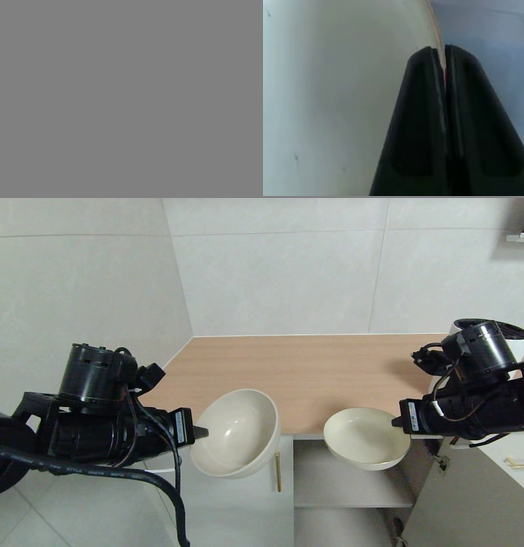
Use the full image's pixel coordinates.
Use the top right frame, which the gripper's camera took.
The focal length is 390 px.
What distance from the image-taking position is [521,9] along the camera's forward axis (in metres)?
0.530

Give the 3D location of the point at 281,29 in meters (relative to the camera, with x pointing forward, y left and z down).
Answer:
(0.178, 0.051, -0.032)

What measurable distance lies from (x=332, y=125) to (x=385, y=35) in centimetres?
4.7

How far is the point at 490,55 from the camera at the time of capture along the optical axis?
3.006ft

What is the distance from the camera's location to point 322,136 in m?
0.176

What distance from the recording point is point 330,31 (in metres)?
0.170

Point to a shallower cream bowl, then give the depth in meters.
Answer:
[267,82], 0.183 meters

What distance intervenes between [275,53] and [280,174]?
55 millimetres

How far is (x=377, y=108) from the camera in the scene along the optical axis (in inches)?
6.49

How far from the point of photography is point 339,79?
172mm

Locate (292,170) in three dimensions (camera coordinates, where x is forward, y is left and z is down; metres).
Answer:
(0.180, 0.045, 0.032)

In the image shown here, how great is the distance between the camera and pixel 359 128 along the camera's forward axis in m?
0.169

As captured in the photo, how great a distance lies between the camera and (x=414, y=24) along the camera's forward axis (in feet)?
0.479
